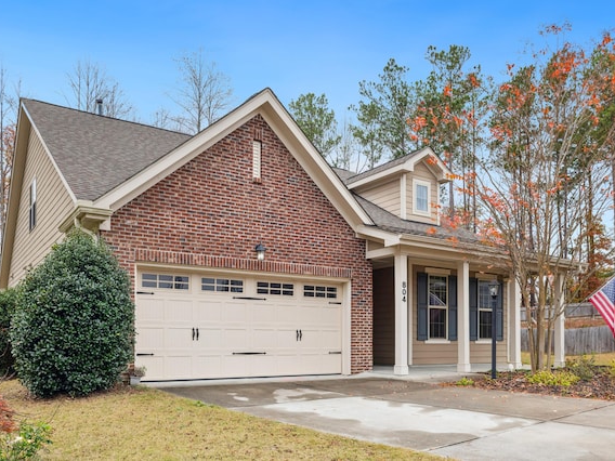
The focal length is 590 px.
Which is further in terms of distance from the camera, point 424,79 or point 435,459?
point 424,79

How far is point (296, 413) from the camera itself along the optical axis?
26.4ft

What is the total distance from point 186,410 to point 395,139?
78.9 ft

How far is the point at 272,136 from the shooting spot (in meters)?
12.7

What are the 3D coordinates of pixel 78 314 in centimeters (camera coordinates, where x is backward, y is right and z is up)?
(-880, -344, -126)

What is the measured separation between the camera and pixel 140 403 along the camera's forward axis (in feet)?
27.1

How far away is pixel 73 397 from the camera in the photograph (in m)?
8.71

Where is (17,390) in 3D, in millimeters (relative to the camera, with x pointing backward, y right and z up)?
(-9981, -4947, -2727)

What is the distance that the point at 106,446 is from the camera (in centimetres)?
592

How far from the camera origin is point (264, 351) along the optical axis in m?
12.2

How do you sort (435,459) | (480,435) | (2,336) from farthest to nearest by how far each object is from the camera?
(2,336), (480,435), (435,459)

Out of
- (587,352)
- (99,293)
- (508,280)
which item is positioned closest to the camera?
(99,293)

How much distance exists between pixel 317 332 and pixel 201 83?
19.9 m

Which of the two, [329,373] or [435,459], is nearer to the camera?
[435,459]

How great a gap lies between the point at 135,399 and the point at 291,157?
6.42 metres

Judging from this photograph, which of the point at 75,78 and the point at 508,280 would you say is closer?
the point at 508,280

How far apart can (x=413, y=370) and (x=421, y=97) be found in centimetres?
1743

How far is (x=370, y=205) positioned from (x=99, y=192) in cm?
831

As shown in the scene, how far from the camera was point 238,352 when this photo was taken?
38.9ft

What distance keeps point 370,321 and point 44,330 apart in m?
7.50

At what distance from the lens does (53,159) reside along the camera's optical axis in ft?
38.6

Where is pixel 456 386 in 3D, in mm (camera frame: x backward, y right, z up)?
(-11642, 2923, -3074)

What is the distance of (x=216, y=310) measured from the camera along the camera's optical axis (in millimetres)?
11586
